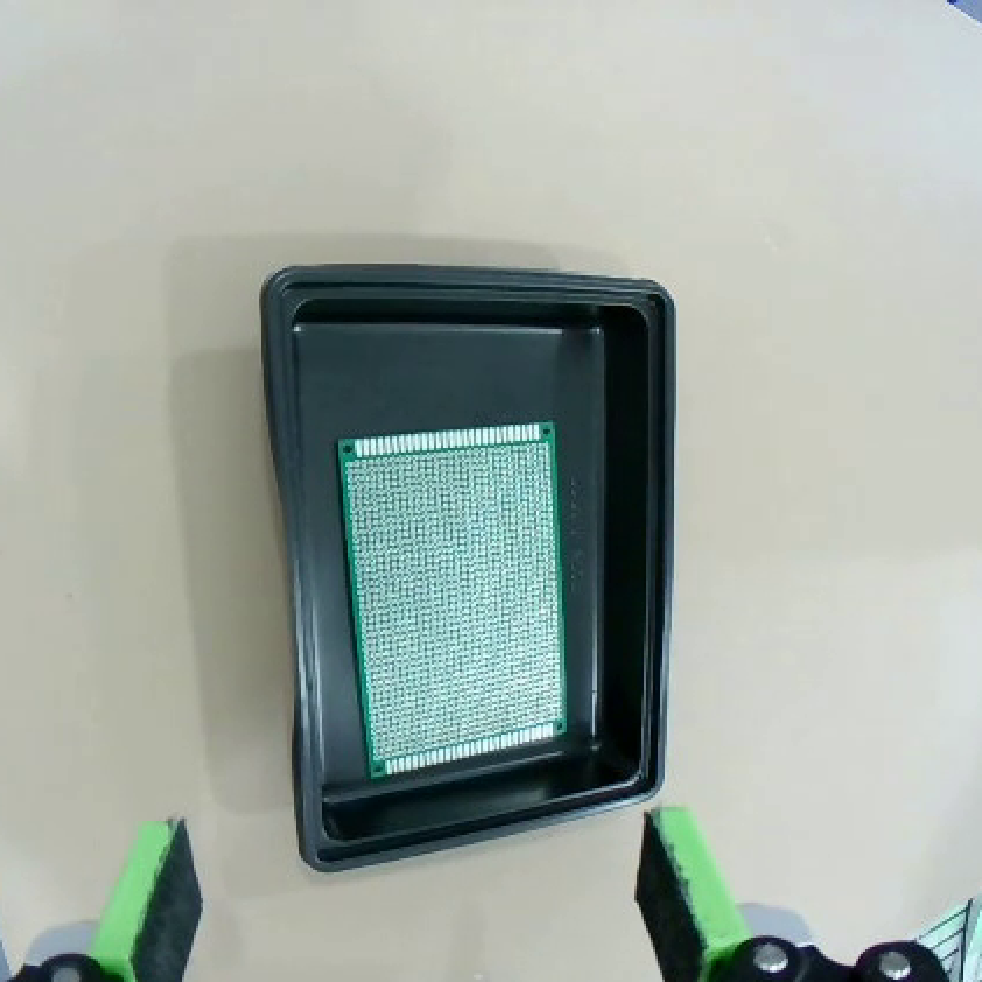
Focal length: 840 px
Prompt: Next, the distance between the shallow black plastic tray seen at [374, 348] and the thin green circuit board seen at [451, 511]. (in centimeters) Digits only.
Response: 6.1

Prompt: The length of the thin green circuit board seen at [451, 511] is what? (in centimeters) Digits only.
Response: 11.8

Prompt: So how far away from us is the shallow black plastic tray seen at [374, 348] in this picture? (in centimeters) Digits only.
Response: 27.0

